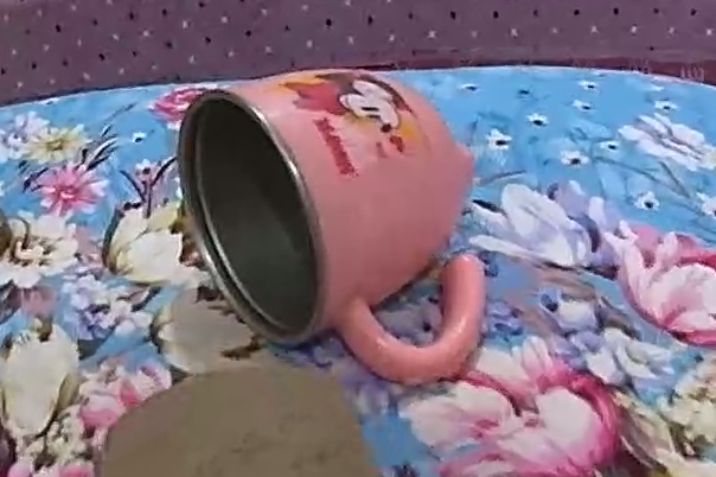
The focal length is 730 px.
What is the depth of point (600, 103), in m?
0.280
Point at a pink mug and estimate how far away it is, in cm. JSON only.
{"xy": [325, 185], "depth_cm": 18.2}
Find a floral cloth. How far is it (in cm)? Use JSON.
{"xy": [701, 415], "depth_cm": 16.7}
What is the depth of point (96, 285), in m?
0.258
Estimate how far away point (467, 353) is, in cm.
20.4
